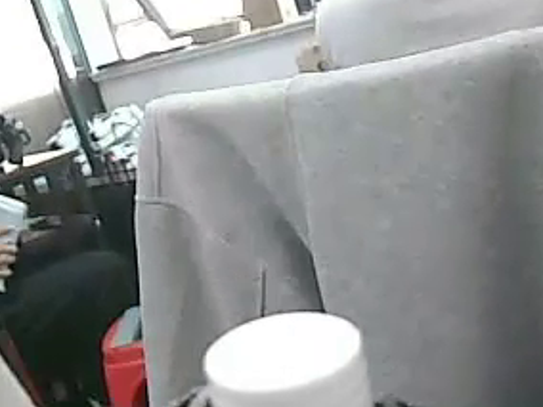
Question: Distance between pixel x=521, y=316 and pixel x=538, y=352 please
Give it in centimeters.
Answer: approx. 2.5 cm

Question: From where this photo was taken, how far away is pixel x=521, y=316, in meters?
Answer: approx. 0.523 m

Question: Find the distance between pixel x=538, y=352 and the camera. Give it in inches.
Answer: approx. 20.4 in

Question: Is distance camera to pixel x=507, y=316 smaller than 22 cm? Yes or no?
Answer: no

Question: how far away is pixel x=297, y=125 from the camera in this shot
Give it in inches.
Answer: approx. 23.8 in

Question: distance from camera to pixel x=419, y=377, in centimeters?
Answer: approx. 56.2 cm

